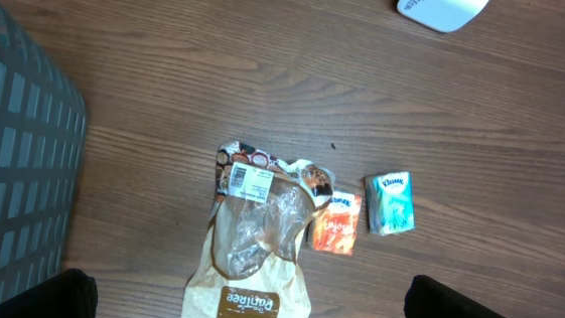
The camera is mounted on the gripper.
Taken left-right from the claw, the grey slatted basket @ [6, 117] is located 15.6 centimeters to the left.
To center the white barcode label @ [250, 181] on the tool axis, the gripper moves 0.2 centimeters to the right and 10.2 centimeters down.
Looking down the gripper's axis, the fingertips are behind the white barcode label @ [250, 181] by 26.5 centimeters.
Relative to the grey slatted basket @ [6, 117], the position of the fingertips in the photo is lower.
